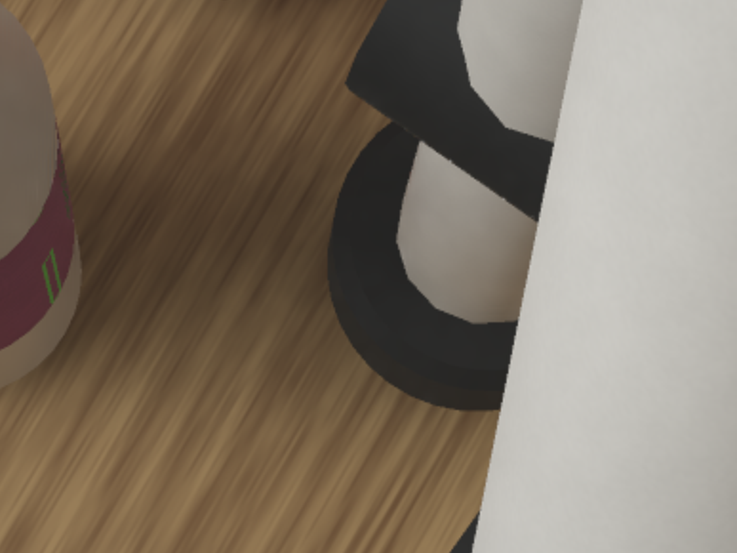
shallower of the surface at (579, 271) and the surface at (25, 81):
the surface at (579, 271)
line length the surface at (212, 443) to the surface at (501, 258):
5 inches
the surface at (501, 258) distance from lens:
23 inches
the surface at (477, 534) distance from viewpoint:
11 inches
